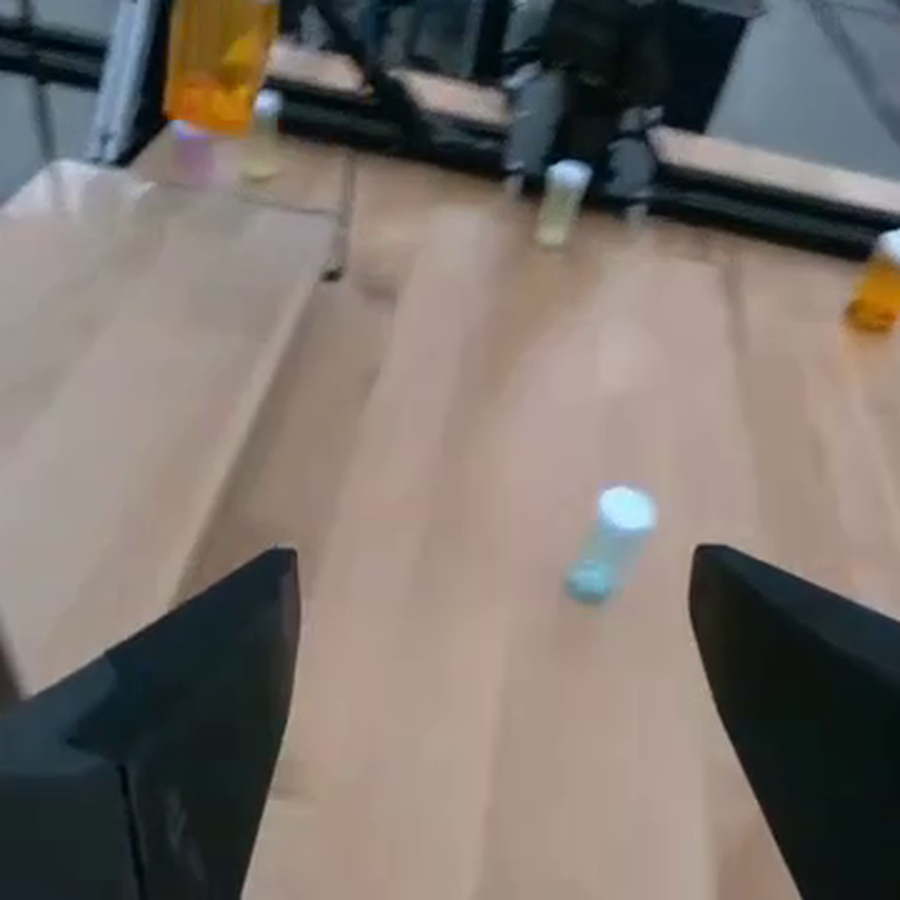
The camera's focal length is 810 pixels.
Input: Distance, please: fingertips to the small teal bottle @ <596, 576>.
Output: 30.1 centimetres
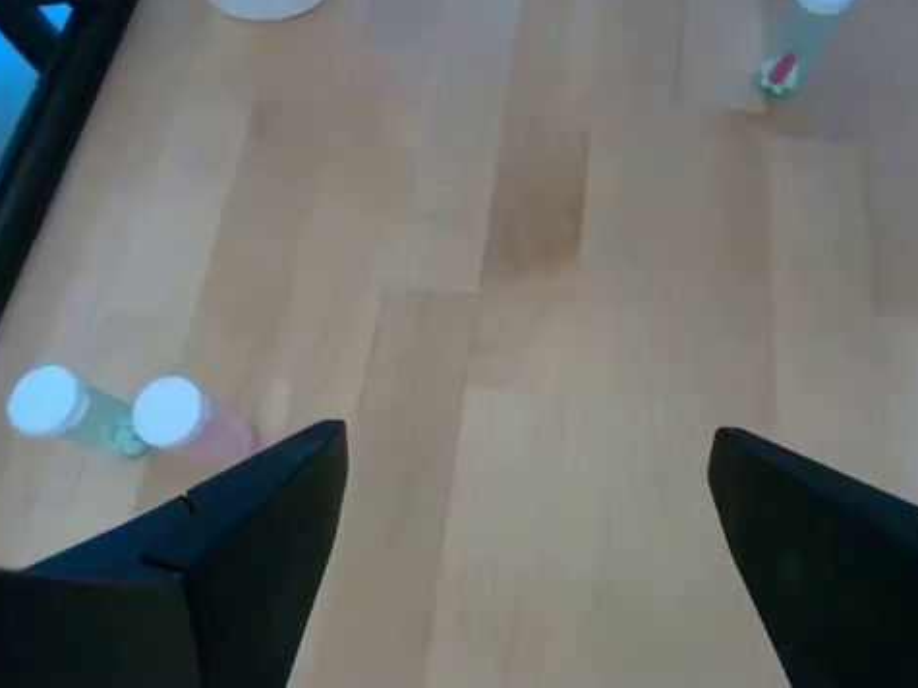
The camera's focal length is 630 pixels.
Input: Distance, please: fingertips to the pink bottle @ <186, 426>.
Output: 16.7 centimetres
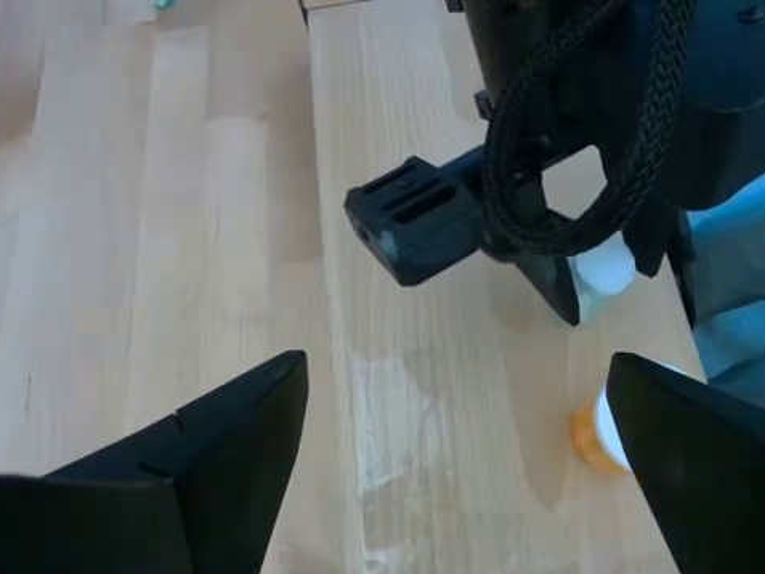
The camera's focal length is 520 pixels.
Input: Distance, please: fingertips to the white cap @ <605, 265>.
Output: 14.8 centimetres
